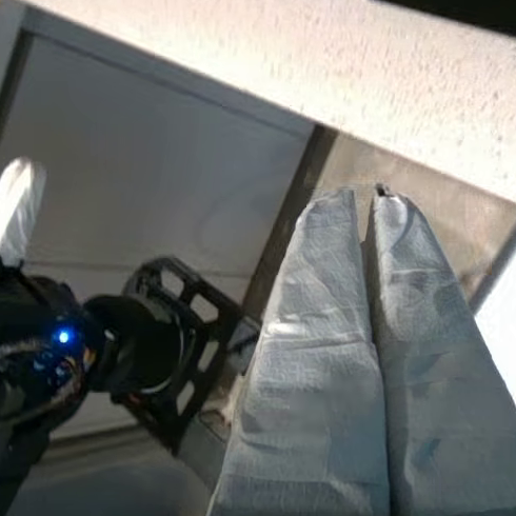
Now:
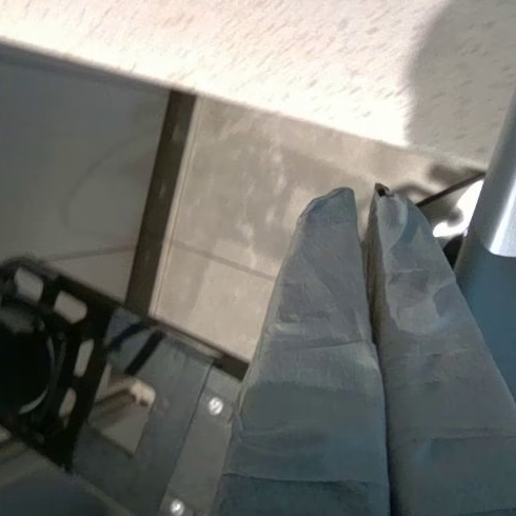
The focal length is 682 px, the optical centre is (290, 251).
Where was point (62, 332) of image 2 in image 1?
[194, 329]
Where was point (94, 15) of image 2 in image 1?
[276, 60]
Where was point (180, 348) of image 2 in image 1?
hidden
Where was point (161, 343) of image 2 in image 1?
hidden
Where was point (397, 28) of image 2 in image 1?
out of view
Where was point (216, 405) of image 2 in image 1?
hidden
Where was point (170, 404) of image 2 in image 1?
hidden
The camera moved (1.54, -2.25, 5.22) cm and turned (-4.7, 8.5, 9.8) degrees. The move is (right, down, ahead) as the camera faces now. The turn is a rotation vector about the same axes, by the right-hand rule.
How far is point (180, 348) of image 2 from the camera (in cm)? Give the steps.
Match in image 1: hidden, so can't triangulate
Estimated depth ≈ 48.5 cm
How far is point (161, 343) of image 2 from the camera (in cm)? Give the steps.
Match in image 1: hidden, so can't triangulate
Estimated depth ≈ 49.0 cm
